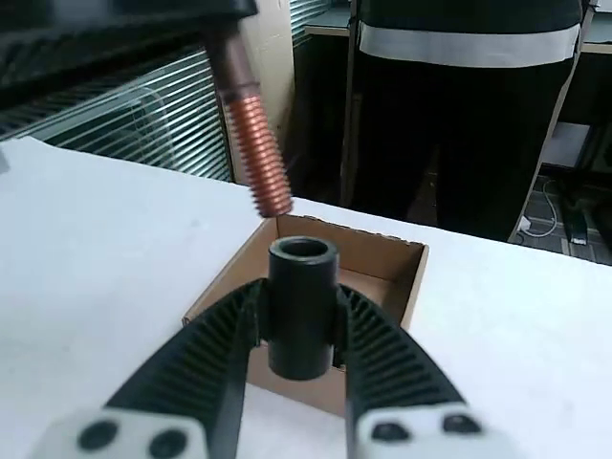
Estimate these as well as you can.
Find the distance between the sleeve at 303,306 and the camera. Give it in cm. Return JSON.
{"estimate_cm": 12.5}
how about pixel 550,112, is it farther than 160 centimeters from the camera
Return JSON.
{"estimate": false}
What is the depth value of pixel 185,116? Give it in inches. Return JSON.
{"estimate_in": 42.1}
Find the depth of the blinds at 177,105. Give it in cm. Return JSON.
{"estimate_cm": 104.0}
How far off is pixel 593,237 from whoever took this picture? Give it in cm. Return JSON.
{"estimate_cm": 152.1}
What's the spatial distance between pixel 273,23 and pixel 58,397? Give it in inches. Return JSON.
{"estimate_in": 44.2}
